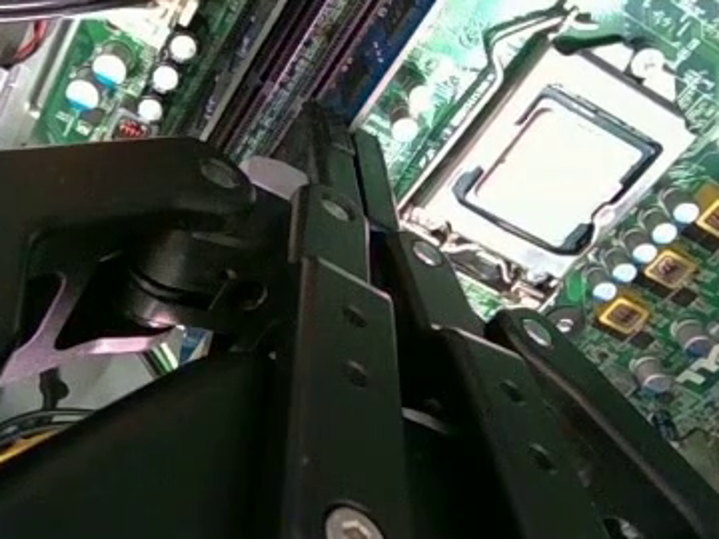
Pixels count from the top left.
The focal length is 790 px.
How wide do my fingers need to spread to hold the square metal processor socket at (572, 144)? Use cm.
roughly 5.5 cm

